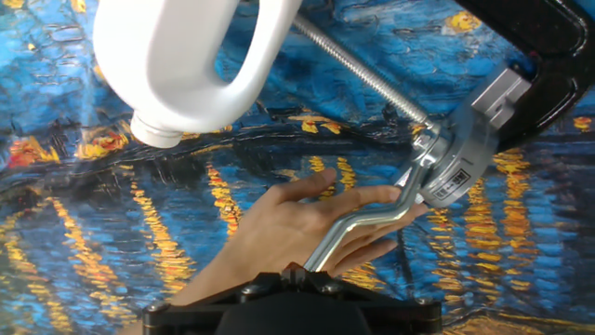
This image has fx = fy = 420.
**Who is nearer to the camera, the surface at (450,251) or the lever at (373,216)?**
The lever at (373,216).

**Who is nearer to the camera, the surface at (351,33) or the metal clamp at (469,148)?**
The metal clamp at (469,148).

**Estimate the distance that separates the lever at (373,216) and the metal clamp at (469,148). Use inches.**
3 inches.

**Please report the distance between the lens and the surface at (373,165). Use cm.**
40 centimeters.

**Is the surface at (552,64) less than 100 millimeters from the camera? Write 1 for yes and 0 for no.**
0

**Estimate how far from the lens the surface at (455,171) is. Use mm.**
296 millimeters.

